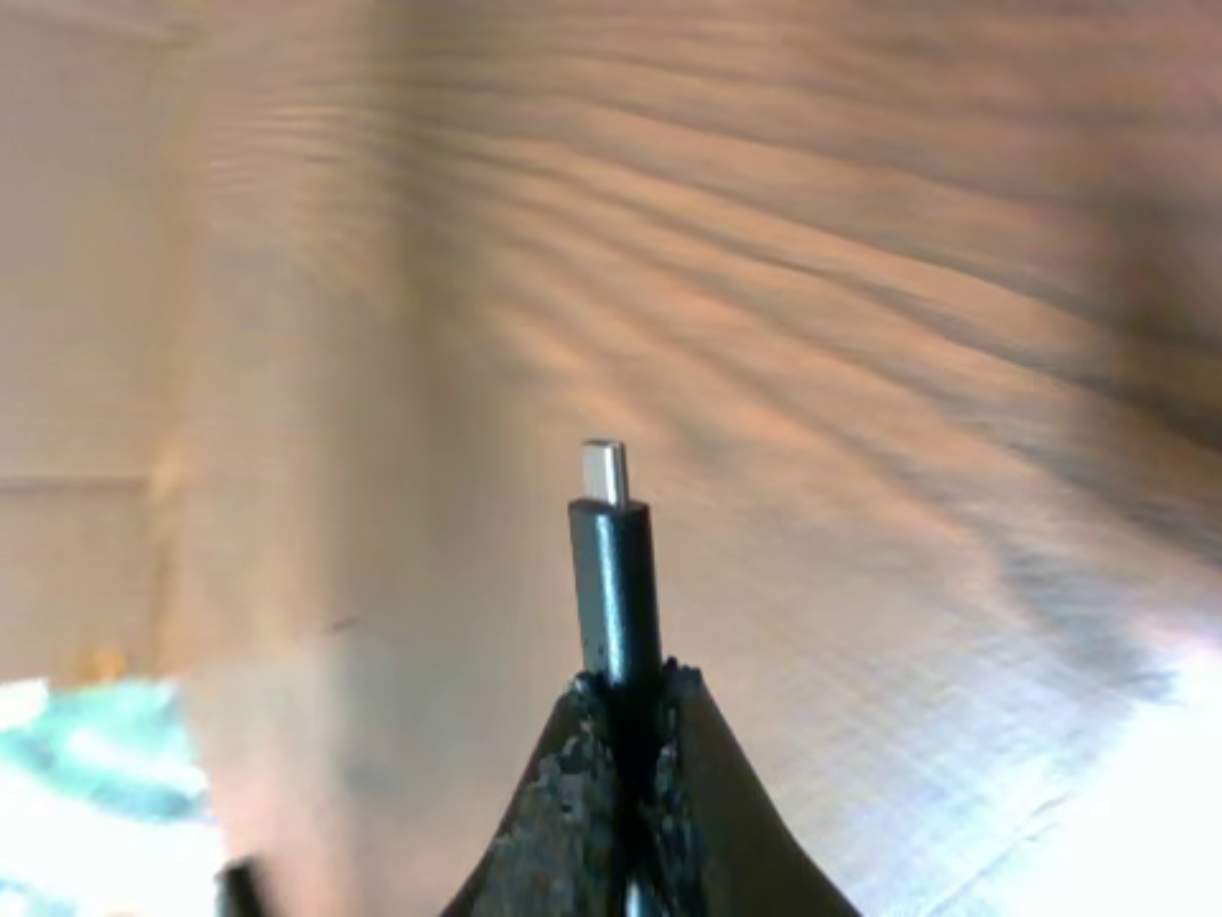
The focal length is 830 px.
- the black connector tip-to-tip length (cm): 2.8
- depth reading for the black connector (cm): 8.9
